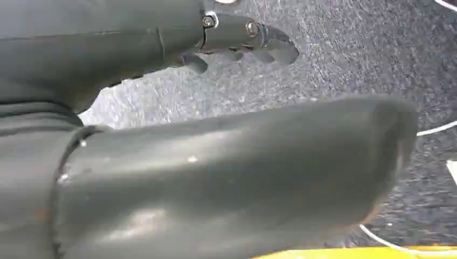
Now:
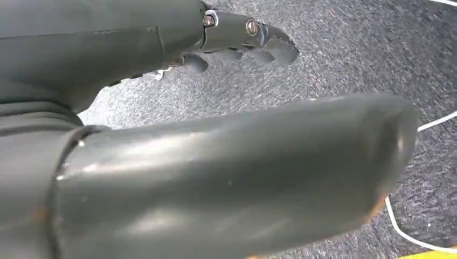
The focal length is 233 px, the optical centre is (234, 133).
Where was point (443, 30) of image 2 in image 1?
[453, 42]
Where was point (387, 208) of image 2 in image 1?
hidden
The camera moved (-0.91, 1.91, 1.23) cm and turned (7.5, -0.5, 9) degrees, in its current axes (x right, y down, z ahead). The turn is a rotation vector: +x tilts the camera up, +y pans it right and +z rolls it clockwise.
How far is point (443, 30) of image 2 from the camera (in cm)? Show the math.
Same point in image 1: (453, 42)
Lens distortion: small
With the camera's turn undone = (453, 42) rotated by (-7.5, 0.5, -9) degrees = (432, 44)
Disparity in y = 44 - 30 = 14 px
Pixels from centre = 44 - 133 = -89 px
Depth = (focal length * move down - pixels from centre * move ahead) / disparity = (233 * 1.91 - (-89) * 1.23) / 14 = (445.03 - (-109.47)) / 14 = 554.5 / 14 = 39.6 cm
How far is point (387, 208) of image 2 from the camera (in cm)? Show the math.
Same point in image 1: hidden, so can't triangulate
Estimated depth ≈ 39.4 cm
